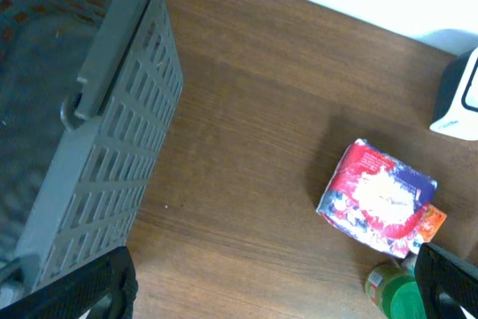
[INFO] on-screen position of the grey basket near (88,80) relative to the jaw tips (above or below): Above
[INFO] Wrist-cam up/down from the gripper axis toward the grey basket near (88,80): Up
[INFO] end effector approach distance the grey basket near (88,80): 11.0 centimetres
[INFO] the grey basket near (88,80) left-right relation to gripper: Left
